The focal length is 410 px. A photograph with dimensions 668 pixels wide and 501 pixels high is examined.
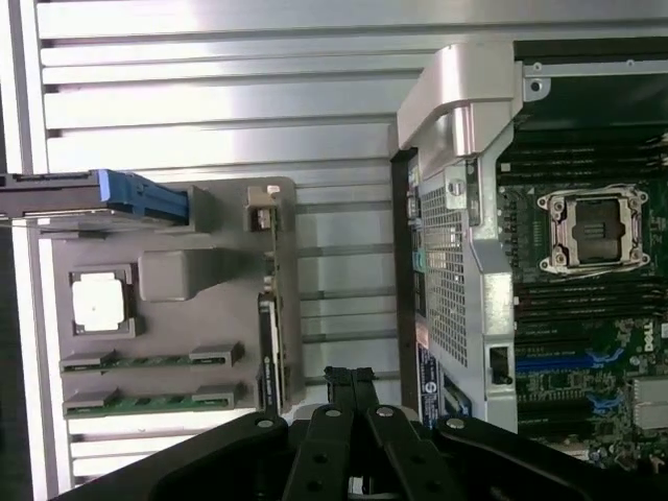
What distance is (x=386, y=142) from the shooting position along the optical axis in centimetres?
37.6

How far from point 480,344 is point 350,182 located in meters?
0.207

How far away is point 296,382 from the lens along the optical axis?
14.77 inches

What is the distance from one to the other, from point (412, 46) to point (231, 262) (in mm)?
258

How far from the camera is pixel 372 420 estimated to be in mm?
105

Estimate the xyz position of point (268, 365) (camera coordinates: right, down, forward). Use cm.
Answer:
(-4.7, 8.0, 29.8)

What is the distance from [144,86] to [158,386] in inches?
10.71

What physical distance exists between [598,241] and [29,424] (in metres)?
0.543

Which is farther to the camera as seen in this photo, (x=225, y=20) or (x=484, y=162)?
(x=225, y=20)

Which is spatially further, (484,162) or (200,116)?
(200,116)

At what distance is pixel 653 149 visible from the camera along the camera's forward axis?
1.182ft

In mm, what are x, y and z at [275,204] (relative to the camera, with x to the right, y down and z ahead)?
(-35, -31, 251)

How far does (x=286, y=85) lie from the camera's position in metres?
0.373

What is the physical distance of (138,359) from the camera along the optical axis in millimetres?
360

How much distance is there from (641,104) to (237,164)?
0.319 meters

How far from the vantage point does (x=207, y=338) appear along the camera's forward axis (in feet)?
1.208

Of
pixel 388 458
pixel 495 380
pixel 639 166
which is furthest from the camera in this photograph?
pixel 639 166

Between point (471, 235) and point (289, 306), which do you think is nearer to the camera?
point (471, 235)

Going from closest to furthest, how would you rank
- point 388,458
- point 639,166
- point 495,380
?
point 388,458
point 495,380
point 639,166

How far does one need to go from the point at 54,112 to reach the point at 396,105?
0.309 metres

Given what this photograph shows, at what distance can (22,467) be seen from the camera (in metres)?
0.377

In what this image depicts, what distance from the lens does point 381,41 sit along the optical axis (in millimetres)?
375

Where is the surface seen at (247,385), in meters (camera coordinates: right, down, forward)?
(-0.077, 0.117, 0.369)
